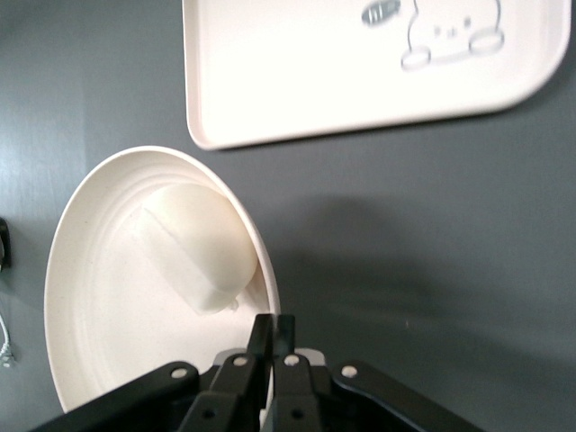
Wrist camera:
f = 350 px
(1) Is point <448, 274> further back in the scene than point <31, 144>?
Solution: nope
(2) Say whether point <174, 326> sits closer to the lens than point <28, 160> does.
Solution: yep
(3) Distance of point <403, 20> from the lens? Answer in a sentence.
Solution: Point <403, 20> appears at a camera distance of 22.8cm.
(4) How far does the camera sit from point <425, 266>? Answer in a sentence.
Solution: The range from the camera to point <425, 266> is 23.4cm.
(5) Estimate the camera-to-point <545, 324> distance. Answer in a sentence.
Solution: In this image, the depth of point <545, 324> is roughly 19.7cm.
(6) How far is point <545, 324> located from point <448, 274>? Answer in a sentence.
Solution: A string stretched from point <545, 324> to point <448, 274> would measure 5.7cm.
